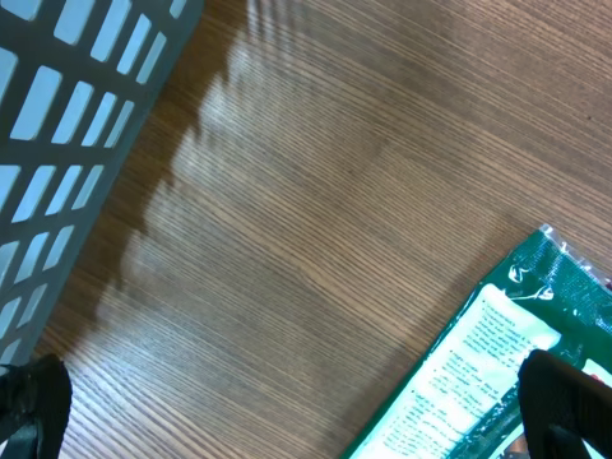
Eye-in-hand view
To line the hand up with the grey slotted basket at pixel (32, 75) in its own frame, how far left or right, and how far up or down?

93 mm left, then 58 mm up

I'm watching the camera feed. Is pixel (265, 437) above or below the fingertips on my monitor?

below

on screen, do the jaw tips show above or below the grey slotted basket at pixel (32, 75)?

below

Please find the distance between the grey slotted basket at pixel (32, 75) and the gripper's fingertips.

approx. 135 mm

